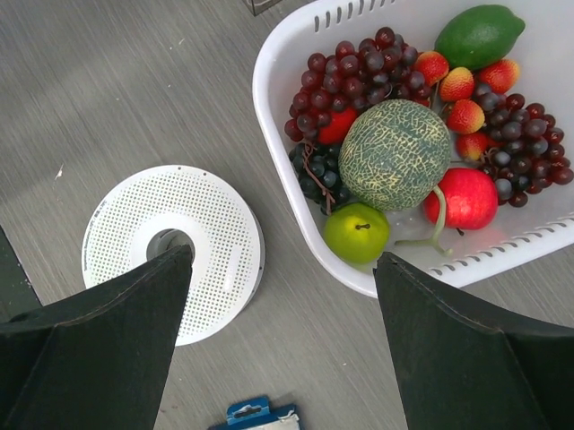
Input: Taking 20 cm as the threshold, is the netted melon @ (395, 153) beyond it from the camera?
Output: yes
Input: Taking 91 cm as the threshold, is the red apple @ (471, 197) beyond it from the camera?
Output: no
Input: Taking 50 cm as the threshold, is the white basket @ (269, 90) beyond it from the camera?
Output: no
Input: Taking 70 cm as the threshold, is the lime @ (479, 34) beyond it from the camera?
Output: no
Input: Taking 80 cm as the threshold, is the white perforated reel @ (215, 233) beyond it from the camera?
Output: no
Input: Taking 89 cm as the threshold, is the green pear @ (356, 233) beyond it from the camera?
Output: no
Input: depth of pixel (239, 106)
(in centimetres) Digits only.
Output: 47.4
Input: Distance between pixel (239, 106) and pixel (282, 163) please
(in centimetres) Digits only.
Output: 19.5
